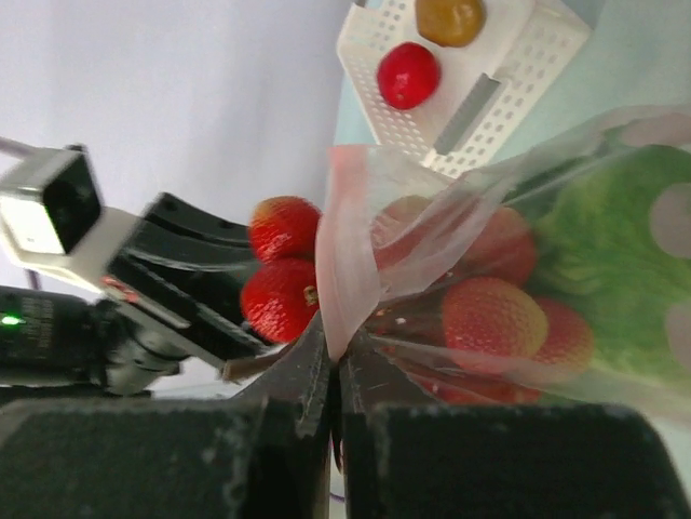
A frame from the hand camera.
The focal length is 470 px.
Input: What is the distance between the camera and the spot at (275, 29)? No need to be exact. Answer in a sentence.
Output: The camera is separated from the spot at (275, 29) by 77 cm.
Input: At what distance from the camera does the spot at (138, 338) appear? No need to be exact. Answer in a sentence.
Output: From the lens, the spot at (138, 338) is about 27 cm away.
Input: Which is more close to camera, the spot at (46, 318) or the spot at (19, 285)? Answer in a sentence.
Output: Out of the spot at (46, 318) and the spot at (19, 285), closest to the camera is the spot at (46, 318).
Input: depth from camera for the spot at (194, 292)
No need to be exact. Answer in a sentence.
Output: Seen from the camera, the spot at (194, 292) lies at a depth of 25 cm.
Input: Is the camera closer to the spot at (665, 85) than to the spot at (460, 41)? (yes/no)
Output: yes
